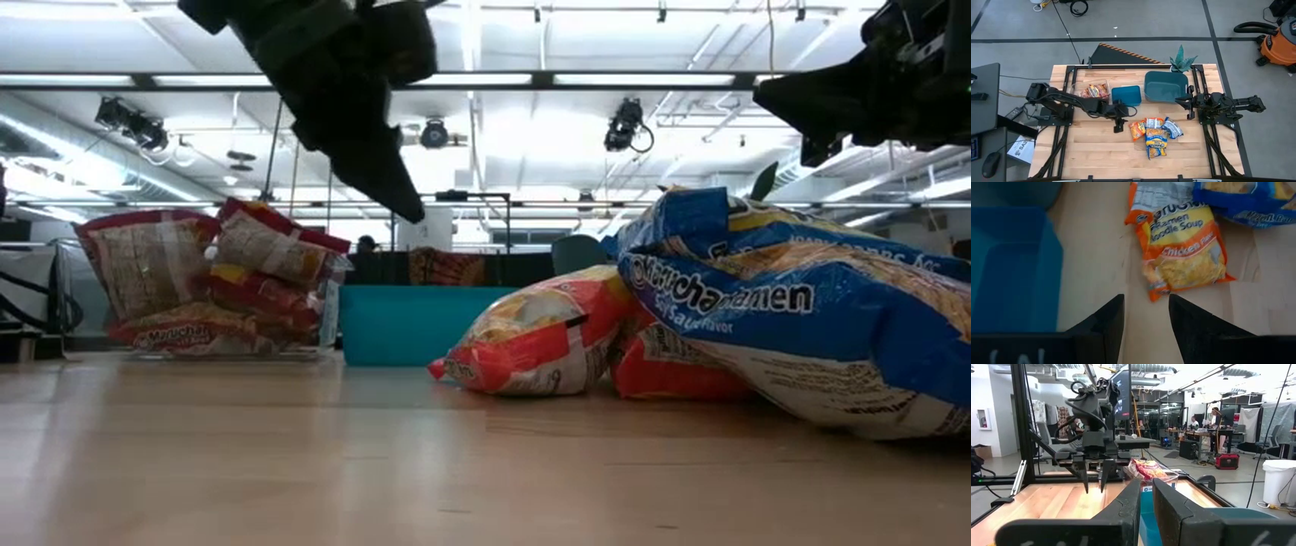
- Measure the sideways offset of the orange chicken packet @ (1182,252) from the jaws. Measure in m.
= 0.041 right
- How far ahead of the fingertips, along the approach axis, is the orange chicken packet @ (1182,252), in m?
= 0.081
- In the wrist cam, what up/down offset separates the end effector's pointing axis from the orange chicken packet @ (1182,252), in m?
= 0.016 up
